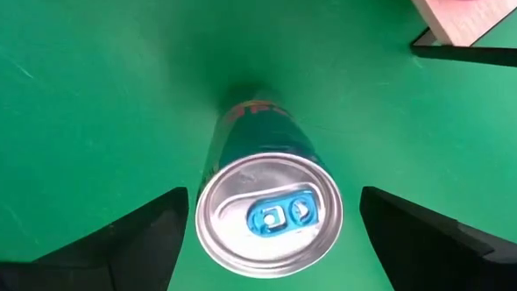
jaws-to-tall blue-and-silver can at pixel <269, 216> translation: 0.5 cm left / 0.0 cm down / 1.1 cm back
